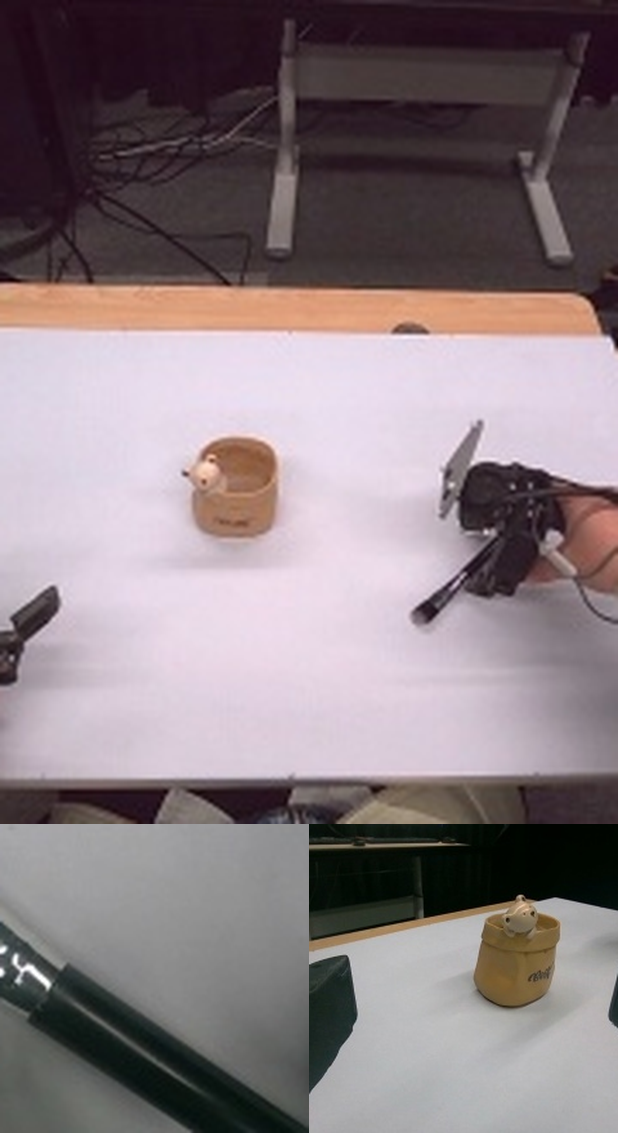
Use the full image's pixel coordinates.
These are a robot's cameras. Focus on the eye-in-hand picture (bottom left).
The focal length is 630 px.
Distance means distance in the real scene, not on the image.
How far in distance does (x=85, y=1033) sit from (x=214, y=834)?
0.040 m

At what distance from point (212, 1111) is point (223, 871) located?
0.133ft

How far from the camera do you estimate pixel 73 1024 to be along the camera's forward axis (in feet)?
0.329

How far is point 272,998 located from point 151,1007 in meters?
0.022

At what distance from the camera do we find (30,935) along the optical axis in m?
0.103

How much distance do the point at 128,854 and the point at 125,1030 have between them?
3.0 centimetres

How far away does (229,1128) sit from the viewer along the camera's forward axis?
10.5 cm

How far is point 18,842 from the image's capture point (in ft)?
0.342

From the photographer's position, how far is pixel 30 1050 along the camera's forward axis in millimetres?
109

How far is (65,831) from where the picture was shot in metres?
0.105

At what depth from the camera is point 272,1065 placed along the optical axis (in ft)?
0.376

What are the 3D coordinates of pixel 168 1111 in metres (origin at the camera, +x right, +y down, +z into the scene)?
(0.002, 0.022, 0.105)

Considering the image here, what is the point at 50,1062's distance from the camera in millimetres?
110

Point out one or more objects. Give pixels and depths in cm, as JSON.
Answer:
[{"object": "makeup brush", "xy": [27, 972], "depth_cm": 9.9}]

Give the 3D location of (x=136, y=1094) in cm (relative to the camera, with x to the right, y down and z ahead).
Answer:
(-0.3, 2.0, 10.6)
